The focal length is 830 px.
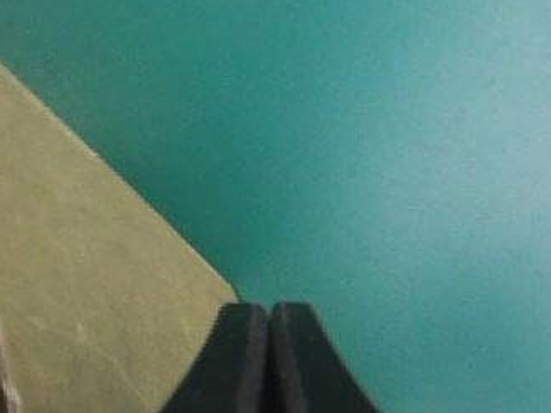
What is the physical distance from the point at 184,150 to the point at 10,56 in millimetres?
83

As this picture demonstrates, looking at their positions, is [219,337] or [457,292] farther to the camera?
[457,292]

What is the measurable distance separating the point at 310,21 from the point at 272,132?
0.139ft

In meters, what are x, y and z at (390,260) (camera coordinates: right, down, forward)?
(0.038, 0.018, 0.281)

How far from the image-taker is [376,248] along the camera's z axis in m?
0.283

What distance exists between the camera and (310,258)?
0.945 feet

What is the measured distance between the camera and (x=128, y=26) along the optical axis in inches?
12.26

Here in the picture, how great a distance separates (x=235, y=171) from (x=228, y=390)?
20.6cm

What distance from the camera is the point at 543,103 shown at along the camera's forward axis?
274 millimetres

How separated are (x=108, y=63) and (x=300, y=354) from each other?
0.231m

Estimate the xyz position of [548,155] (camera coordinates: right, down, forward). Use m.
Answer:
(0.088, -0.017, 0.272)

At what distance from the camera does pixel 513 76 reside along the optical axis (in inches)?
10.88

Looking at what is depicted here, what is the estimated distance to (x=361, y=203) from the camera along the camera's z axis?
285 mm

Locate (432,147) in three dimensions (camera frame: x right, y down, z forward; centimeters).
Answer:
(5.3, -2.0, 28.1)

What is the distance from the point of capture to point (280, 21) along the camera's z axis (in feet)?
0.976

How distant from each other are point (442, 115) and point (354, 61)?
0.118 ft

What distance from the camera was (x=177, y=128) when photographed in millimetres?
303

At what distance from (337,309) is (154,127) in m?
0.094

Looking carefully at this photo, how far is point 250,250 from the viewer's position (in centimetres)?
29.3

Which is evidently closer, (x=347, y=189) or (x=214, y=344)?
(x=214, y=344)

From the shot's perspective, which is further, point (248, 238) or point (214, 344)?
point (248, 238)
